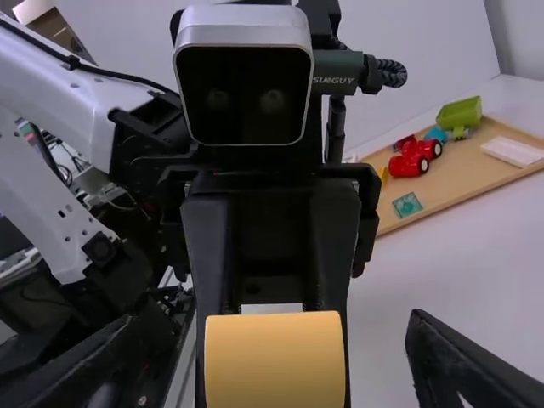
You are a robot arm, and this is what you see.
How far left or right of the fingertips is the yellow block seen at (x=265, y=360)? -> 0.2 cm left
